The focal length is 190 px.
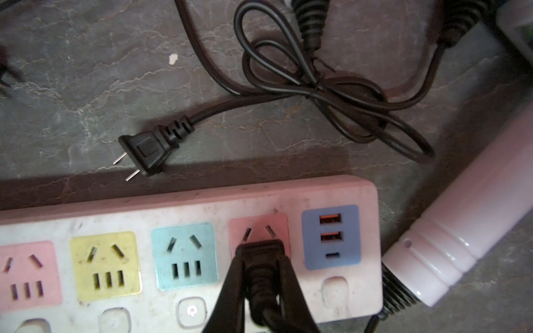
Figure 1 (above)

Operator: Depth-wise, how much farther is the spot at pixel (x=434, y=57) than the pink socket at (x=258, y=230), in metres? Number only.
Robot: 0.024
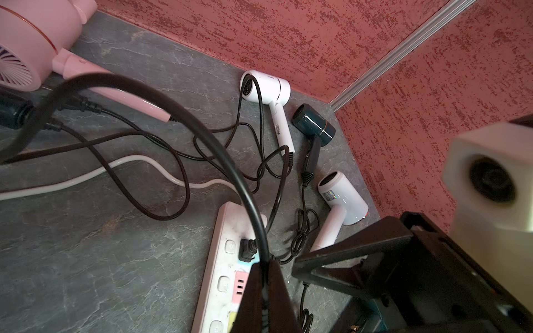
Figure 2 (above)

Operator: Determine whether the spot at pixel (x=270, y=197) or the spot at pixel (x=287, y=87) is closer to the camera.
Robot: spot at pixel (x=270, y=197)
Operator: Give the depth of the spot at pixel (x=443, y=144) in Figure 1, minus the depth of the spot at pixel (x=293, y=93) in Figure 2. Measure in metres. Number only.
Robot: -0.477
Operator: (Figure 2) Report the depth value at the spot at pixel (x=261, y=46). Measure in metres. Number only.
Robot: 0.493
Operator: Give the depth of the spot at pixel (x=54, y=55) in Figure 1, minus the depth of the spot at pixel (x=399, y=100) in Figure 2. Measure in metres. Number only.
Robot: -0.534
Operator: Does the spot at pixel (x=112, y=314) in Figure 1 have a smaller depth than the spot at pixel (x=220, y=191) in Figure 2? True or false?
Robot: true
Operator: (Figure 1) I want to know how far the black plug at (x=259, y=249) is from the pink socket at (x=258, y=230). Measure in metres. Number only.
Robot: 0.010
